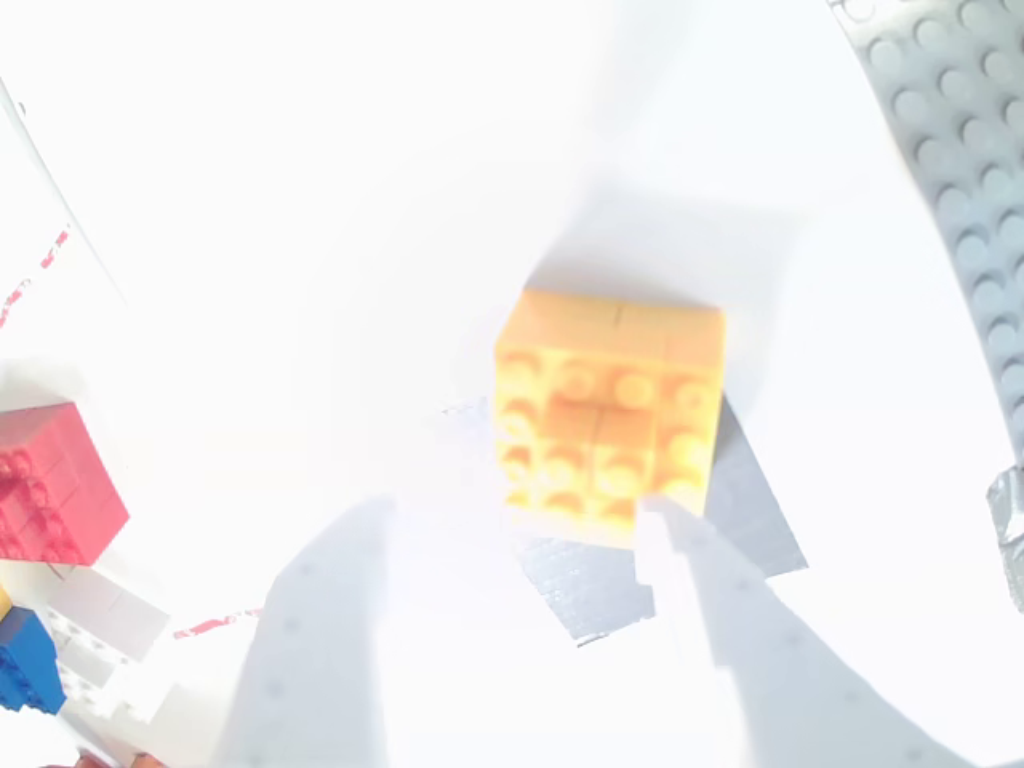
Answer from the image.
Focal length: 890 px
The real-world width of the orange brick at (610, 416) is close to 3.2cm.
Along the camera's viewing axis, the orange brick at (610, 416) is 12.3cm out.
